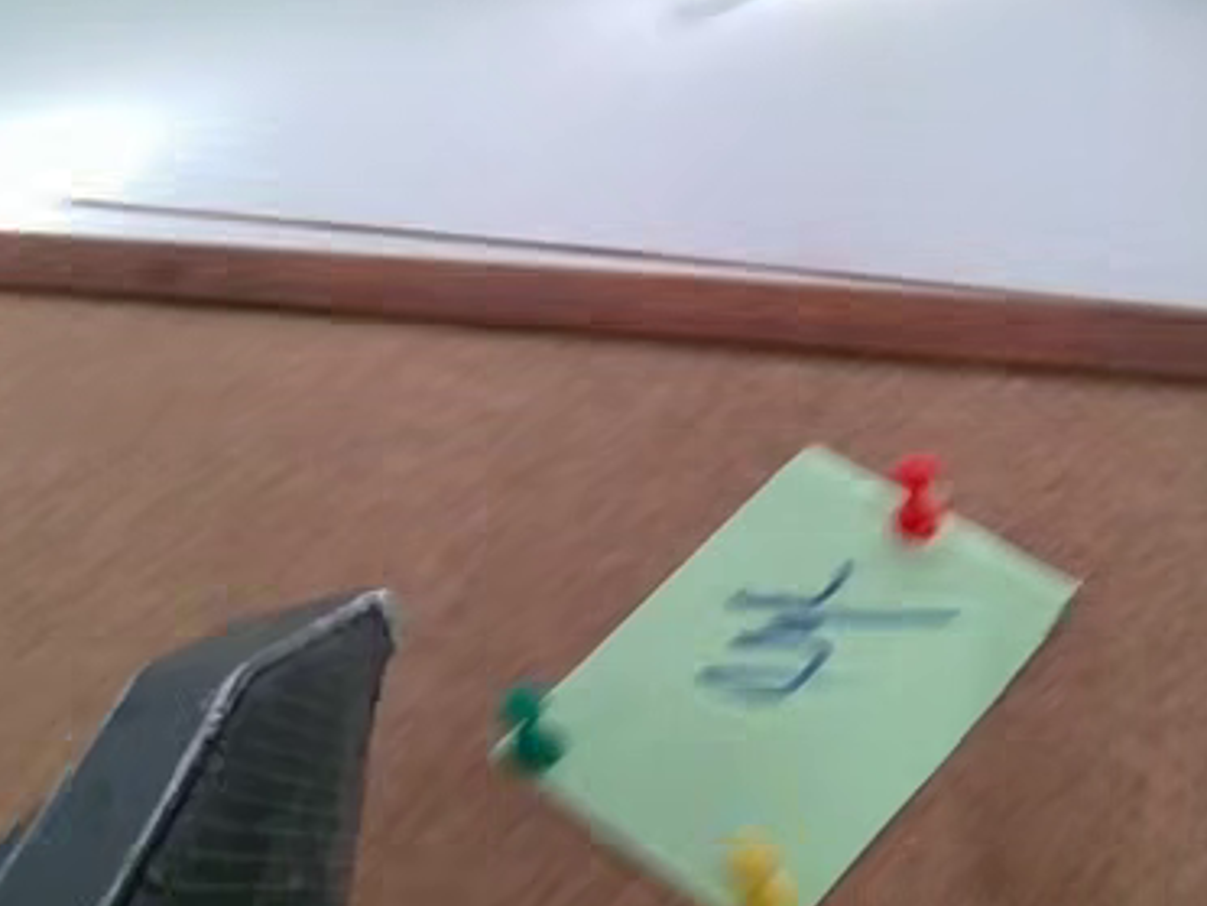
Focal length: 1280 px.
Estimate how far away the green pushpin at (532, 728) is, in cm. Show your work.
Actual size ≈ 1.3 cm
Opposite edges: (526, 685), (538, 772)
Size in the image = sqrt((538 - 526)^2 + (772 - 685)^2) = 88 px
Depth = focal length * actual size / size in the image = 1280 * 1.3 / 88 = 18.9 cm
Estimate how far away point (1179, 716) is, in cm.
18.3
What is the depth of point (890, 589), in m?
0.203
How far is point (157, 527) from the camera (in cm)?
22.6
